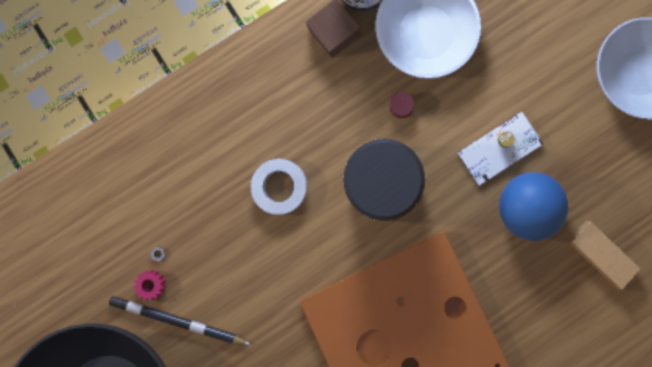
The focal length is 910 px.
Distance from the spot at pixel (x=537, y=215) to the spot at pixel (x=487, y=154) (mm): 93
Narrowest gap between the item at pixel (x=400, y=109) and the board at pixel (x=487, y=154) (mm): 62
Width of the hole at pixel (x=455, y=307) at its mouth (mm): 22
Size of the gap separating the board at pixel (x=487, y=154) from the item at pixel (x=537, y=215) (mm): 19
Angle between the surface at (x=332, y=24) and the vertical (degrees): 90
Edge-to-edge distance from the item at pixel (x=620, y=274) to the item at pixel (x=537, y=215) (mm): 19
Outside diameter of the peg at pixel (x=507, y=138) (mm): 15
